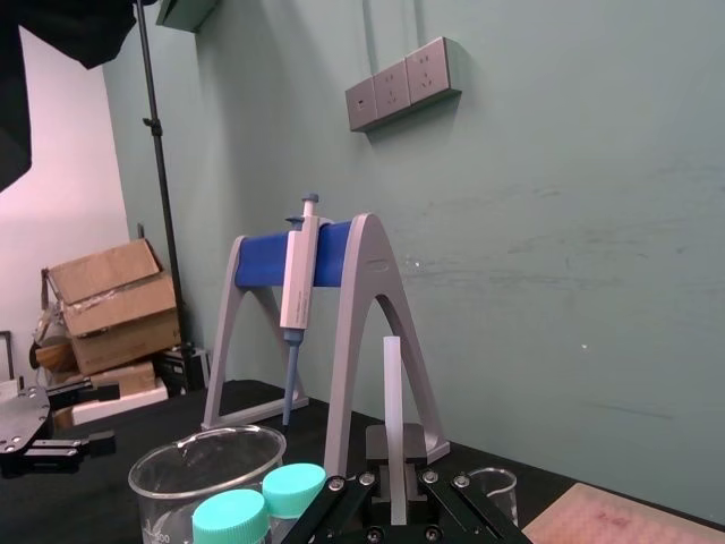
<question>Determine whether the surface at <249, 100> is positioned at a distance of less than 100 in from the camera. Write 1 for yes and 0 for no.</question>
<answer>1</answer>
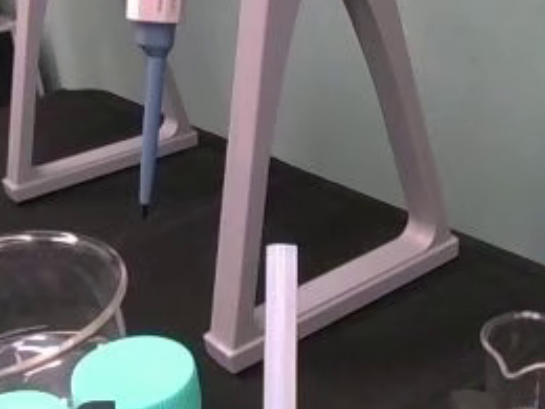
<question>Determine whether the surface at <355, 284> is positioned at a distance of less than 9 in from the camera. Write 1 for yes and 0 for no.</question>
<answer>0</answer>
